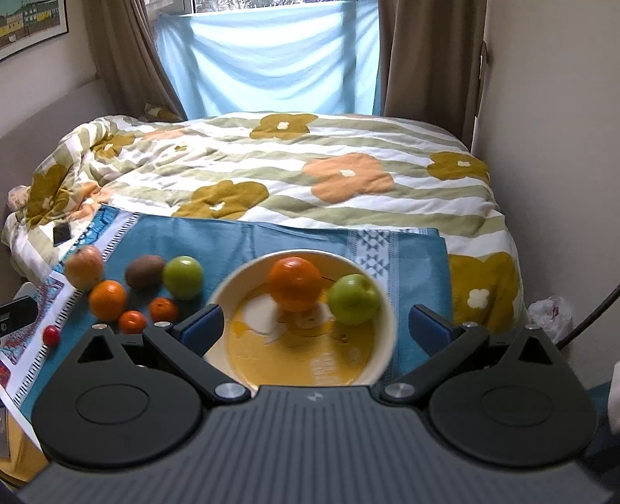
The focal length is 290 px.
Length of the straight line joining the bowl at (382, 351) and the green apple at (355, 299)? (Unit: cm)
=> I'd say 6.1 centimeters.
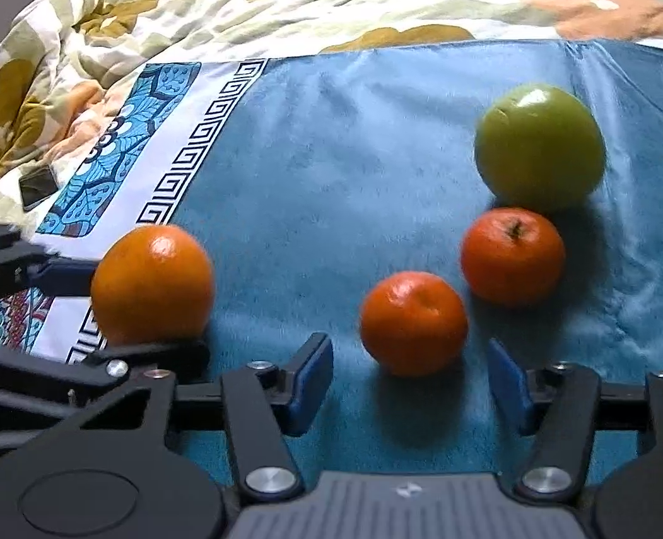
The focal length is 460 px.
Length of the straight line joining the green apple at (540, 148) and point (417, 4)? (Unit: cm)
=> I'd say 70.9 centimeters.
